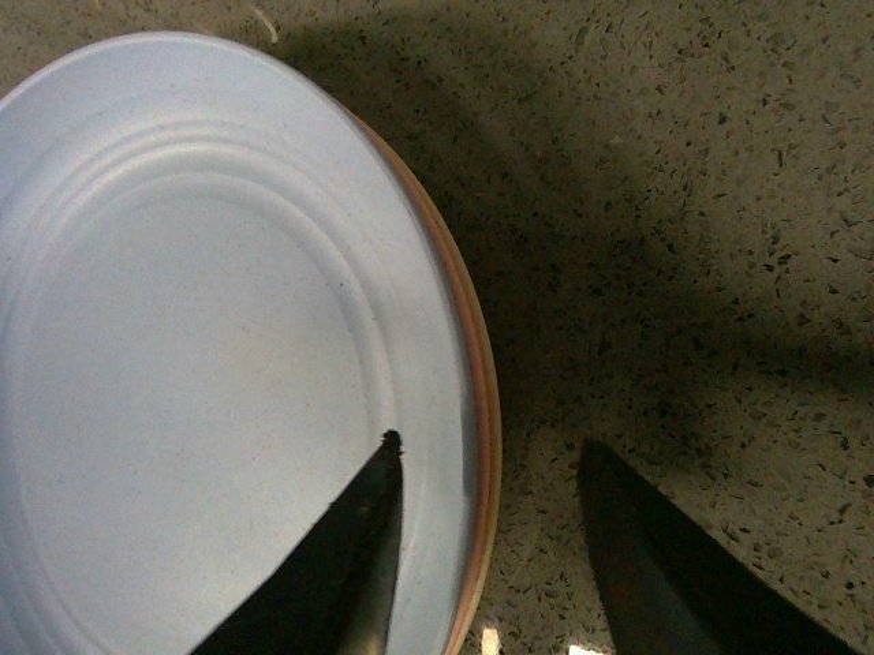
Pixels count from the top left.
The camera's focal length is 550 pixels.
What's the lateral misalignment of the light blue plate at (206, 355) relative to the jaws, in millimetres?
left by 78
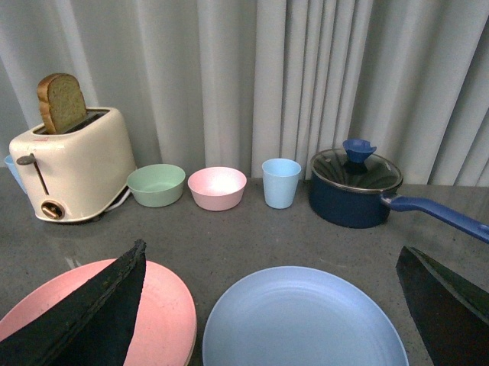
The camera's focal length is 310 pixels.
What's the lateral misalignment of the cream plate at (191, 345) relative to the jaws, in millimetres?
left by 67
